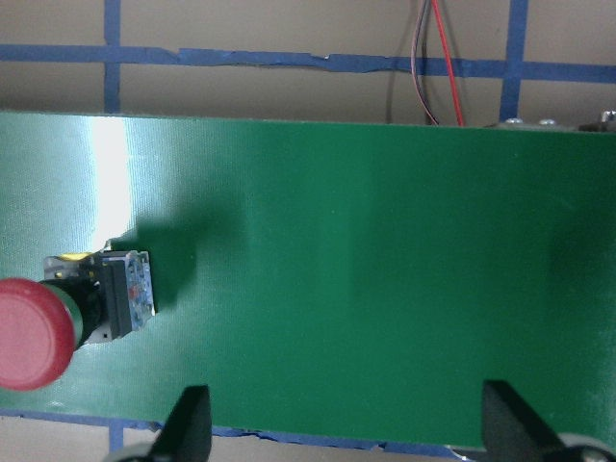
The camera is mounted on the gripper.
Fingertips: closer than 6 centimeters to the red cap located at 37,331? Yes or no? No.
